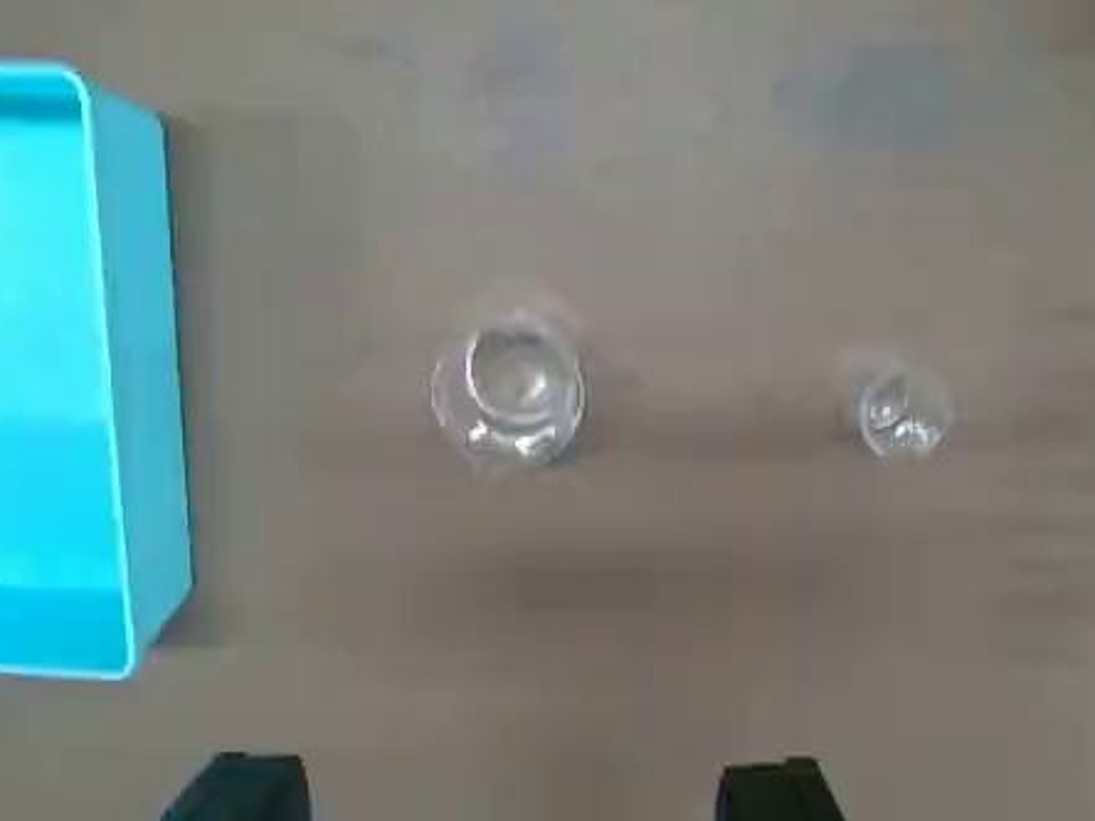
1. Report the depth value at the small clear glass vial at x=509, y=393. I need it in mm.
588
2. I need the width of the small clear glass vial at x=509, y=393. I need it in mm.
97
